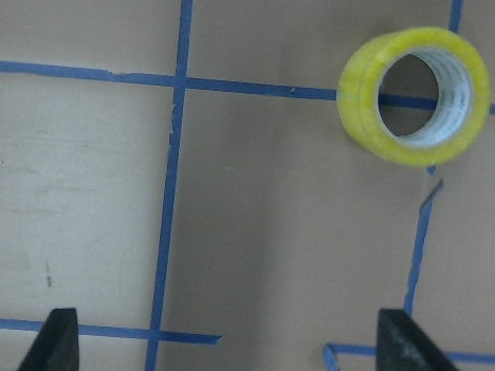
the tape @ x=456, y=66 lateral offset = right 211 millimetres
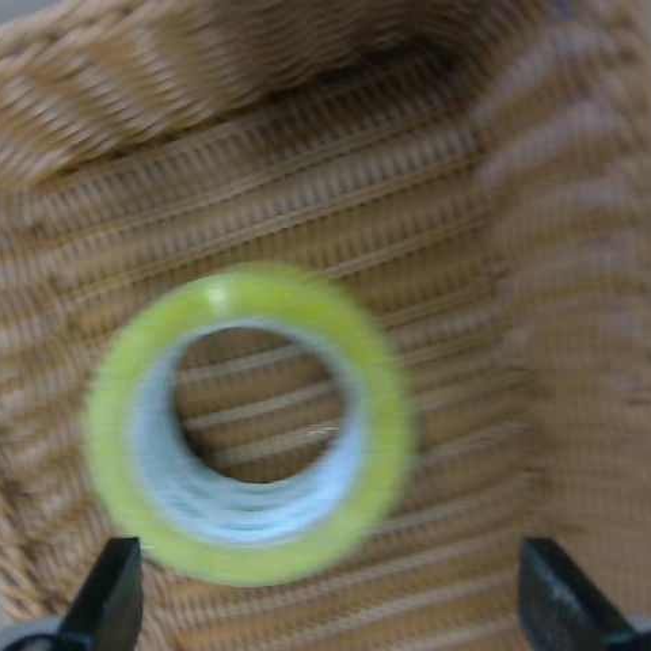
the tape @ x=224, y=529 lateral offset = left 34 millimetres
